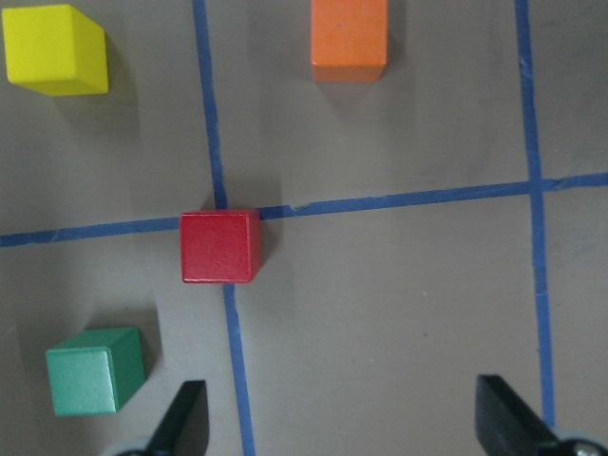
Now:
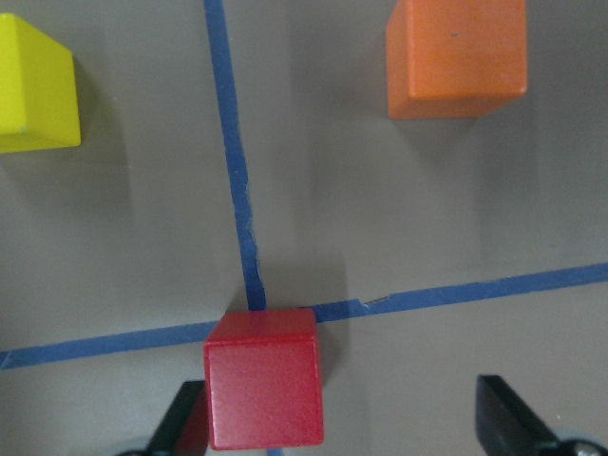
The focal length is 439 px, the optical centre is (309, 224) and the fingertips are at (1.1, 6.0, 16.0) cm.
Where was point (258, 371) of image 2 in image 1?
[212, 234]
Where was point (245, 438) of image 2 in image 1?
[203, 275]
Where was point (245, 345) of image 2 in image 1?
[205, 218]
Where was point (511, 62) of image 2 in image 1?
[376, 43]
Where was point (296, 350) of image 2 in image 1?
[236, 222]
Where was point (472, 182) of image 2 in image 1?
[369, 128]
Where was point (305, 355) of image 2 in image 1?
[241, 225]
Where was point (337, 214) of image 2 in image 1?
[277, 146]
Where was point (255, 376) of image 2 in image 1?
[210, 237]
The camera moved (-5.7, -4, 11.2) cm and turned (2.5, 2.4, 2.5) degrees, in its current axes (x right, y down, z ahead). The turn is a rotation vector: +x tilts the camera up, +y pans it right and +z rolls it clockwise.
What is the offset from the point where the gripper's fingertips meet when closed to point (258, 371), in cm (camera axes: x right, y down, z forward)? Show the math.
In image 1: (212, 234)
Lens distortion: small
Corrected for the turn = (212, 234) rotated by (-2.5, -2.4, -2.5) degrees = (193, 258)
Shift in y = 258 − 371 = -113 px
Pixels from centre = 258 − 224 = 34 px
Depth = (focal length × move down − pixels from centre × move ahead) / shift = (439 × (-4) − 34 × 11.2) / (-113) = (-1756 − 380.8) / (-113) = -2136.8 / (-113) = 18.9 cm
Right of the camera = (x − centre x) × depth / focal length = (258 − 309) × 18.9 / 439 = -2.2 cm
Down from the camera = (y − centre y) × depth / focal length = (371 − 224) × 18.9 / 439 = 6.3 cm
Offset = (right, down, depth) − fingertips = (-2.2, 6.3, 18.9) − (1.1, 6.0, 16.0) = (-3.3, 0.3, 2.9) cm
Between the fingers? no
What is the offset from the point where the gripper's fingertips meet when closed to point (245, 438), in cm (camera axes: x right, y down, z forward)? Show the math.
In image 1: (203, 275)
Lens distortion: small
Corrected for the turn = (203, 275) rotated by (-2.5, -2.4, -2.5) degrees = (185, 300)
Shift in y = 300 − 438 = -138 px
Pixels from centre = 300 − 224 = 76 px
Depth = (focal length × move down − pixels from centre × move ahead) / shift = (439 × (-4) − 76 × 11.2) / (-138) = (-1756 − 851.2) / (-138) = -2607.2 / (-138) = 18.9 cm
Right of the camera = (x − centre x) × depth / focal length = (245 − 309) × 18.9 / 439 = -2.8 cm
Down from the camera = (y − centre y) × depth / focal length = (438 − 224) × 18.9 / 439 = 9.2 cm
Offset = (right, down, depth) − fingertips = (-2.8, 9.2, 18.9) − (1.1, 6.0, 16.0) = (-3.9, 3.2, 2.9) cm
Between the fingers? no
